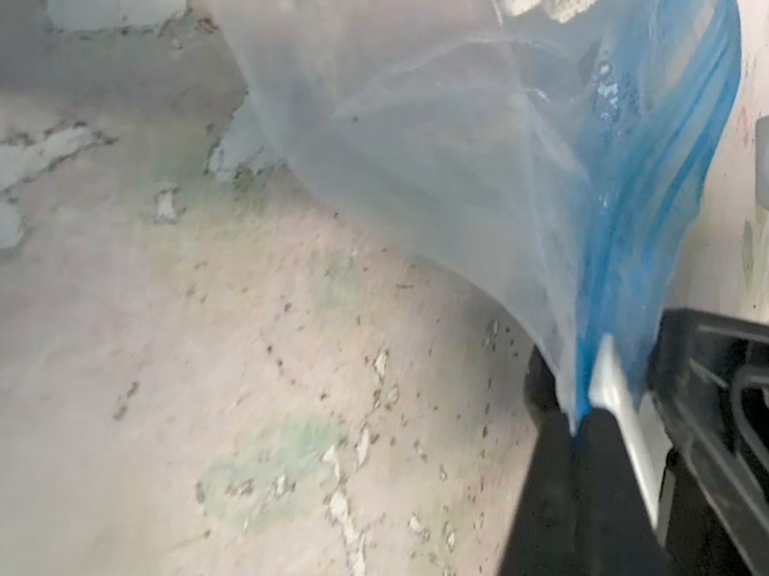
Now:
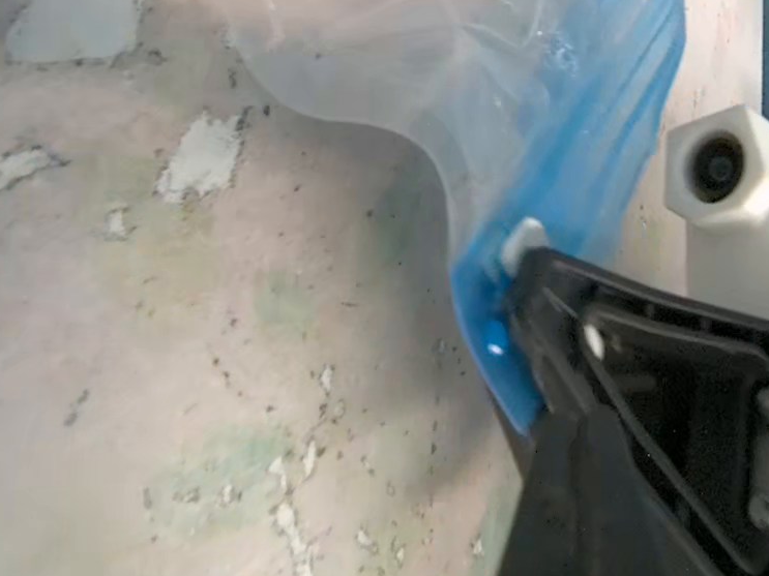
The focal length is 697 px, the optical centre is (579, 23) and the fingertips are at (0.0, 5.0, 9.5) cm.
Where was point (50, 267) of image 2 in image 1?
[96, 253]
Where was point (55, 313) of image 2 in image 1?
[103, 302]
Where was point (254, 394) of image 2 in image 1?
[307, 382]
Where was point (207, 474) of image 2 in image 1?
[260, 465]
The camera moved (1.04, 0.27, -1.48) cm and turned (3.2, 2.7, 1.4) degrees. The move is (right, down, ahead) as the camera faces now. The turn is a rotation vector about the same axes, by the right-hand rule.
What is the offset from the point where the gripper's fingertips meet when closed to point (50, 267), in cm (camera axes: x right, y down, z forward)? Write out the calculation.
Same point in image 1: (96, 253)
Lens distortion: small
With the camera's turn undone = (96, 253) rotated by (-3.2, -2.7, -1.4) degrees = (41, 319)
Shift in y = 319 - 267 = 52 px
Pixels from centre = 319 - 23 = 296 px
Depth = (focal length * move down - pixels from centre * move ahead) / shift = (697 * 0.27 - 296 * (-1.48)) / 52 = (188.19 - (-438.08)) / 52 = 626.27 / 52 = 12.0 cm
Right of the camera: about -9.1 cm
Down from the camera: about 3.9 cm
From the fingertips = (right, down, depth) - fingertips = (-9.1, 3.9, 12.0) - (0.0, 5.0, 9.5) = (-9.1, -1.1, 2.5) cm
If I closed now, would that point be between the fingertips? no
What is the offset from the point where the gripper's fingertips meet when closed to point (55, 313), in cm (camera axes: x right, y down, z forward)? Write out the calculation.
Same point in image 1: (103, 302)
Lens distortion: small
With the camera's turn undone = (103, 302) rotated by (-3.2, -2.7, -1.4) degrees = (48, 372)
Shift in y = 372 - 313 = 59 px
Pixels from centre = 372 - 23 = 349 px
Depth = (focal length * move down - pixels from centre * move ahead) / shift = (697 * 0.27 - 349 * (-1.48)) / 59 = (188.19 - (-516.52)) / 59 = 704.71 / 59 = 11.9 cm
Right of the camera: about -9.0 cm
Down from the camera: about 4.6 cm
From the fingertips = (right, down, depth) - fingertips = (-9.0, 4.6, 11.9) - (0.0, 5.0, 9.5) = (-9.0, -0.4, 2.4) cm
If I closed now, would that point be between the fingertips? no
